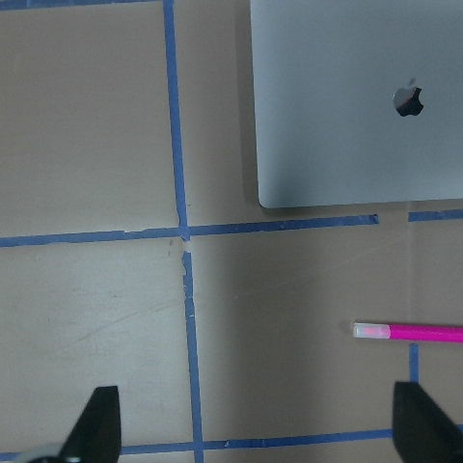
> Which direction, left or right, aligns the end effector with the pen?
right
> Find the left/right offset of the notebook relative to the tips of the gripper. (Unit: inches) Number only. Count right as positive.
5.6
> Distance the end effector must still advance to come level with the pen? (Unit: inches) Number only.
12.0
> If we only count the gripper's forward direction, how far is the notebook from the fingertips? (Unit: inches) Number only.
12.0
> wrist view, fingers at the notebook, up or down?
up
